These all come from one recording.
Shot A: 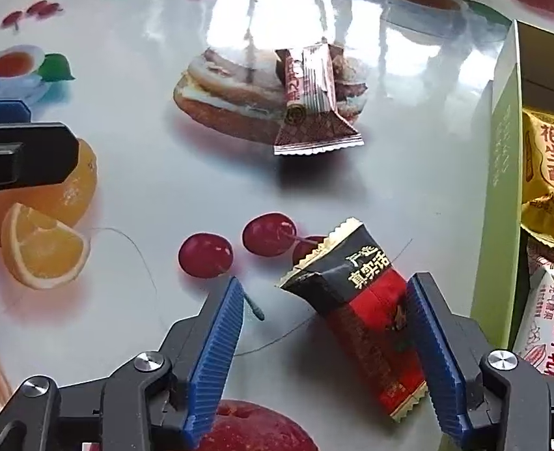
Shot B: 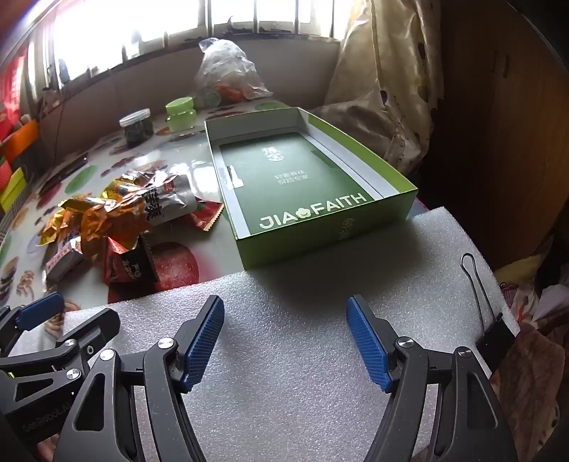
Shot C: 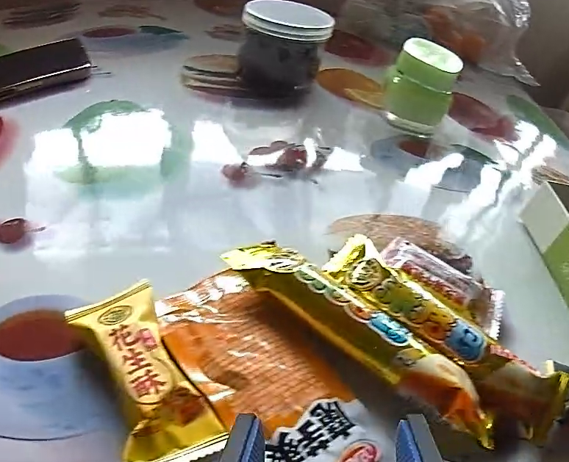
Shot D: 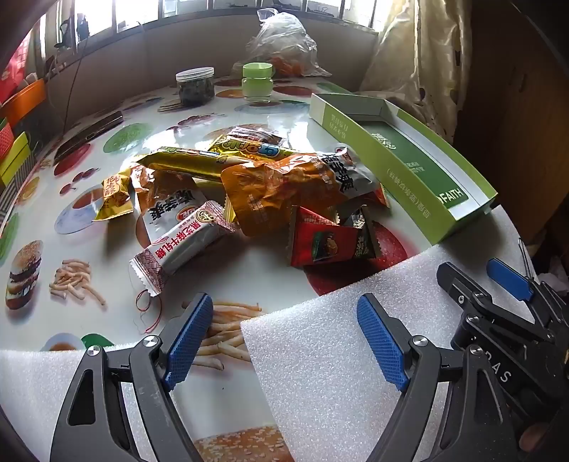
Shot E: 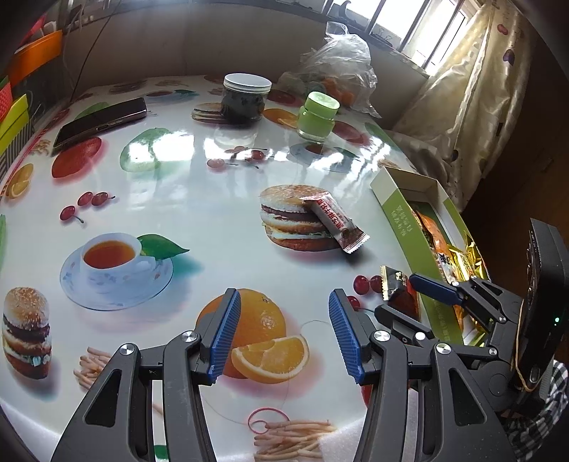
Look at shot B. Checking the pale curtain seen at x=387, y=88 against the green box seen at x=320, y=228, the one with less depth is the green box.
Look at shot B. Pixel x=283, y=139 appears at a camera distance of 11.1 inches.
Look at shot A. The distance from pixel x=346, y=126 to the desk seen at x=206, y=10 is 5.3 inches.
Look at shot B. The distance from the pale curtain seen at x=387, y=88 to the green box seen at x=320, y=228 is 22.8 inches.
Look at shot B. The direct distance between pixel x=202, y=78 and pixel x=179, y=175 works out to 17.2 inches.
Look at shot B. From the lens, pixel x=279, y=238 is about 5.0 inches away.
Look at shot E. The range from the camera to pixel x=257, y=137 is 10.5 inches.
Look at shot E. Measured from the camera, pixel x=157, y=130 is 9.0 inches away.
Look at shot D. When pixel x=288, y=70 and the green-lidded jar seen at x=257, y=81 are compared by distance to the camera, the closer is the green-lidded jar seen at x=257, y=81.
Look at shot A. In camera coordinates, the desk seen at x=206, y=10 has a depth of 8.7 inches.
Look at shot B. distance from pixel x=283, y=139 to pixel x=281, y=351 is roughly 10.5 inches
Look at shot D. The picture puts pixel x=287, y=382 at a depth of 3.6 inches.
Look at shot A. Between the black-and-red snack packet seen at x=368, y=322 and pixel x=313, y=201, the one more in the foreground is the black-and-red snack packet seen at x=368, y=322.
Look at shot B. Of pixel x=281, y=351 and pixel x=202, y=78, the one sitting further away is pixel x=202, y=78.
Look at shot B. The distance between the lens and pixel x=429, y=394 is 3.1 inches.
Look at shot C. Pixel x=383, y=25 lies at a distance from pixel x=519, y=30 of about 6.0 inches.
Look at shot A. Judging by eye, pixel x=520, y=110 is 4.9 inches from the camera.
